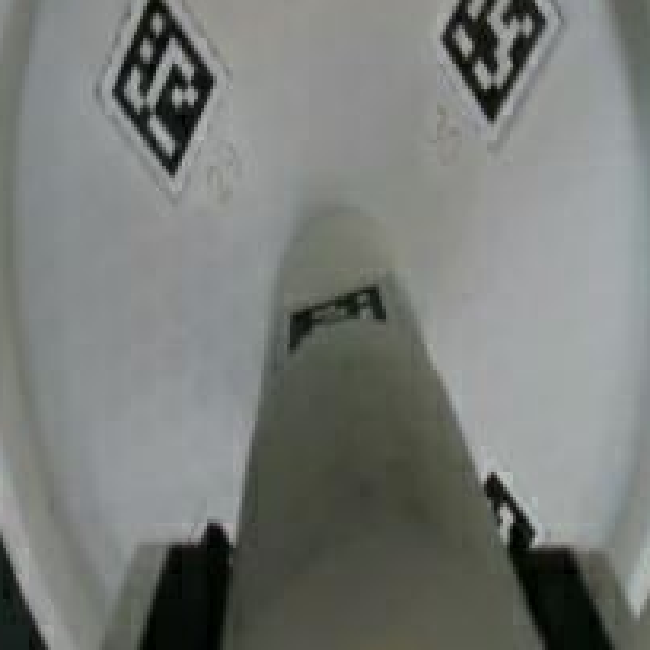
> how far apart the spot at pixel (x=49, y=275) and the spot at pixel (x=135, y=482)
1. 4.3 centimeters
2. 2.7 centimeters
1
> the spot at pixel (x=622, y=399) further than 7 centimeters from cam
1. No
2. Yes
2
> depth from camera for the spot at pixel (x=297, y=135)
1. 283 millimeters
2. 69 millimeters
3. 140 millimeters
3
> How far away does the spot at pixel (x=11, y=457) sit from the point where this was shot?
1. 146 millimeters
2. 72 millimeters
1
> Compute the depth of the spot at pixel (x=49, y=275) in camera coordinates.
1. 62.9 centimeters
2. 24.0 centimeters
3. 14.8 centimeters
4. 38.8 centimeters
3
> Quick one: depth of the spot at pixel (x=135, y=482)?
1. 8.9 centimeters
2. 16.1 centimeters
2
